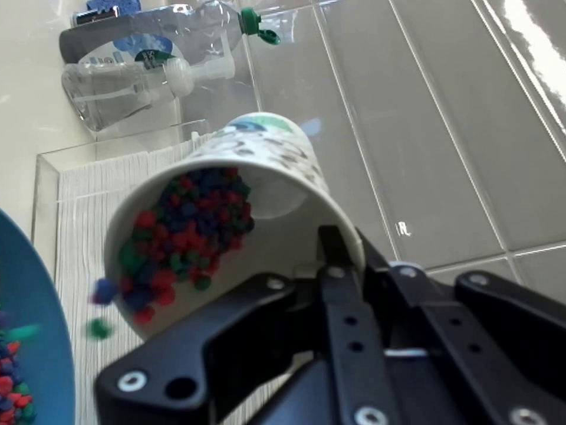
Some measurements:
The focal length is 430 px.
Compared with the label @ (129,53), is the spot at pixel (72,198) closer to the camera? yes
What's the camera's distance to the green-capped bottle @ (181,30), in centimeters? about 47.1 cm
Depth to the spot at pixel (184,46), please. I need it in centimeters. about 47.7 cm
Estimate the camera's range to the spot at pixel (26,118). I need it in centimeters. about 36.3 cm
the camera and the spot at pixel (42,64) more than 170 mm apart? yes
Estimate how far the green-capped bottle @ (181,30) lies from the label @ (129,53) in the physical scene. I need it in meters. about 0.063 m
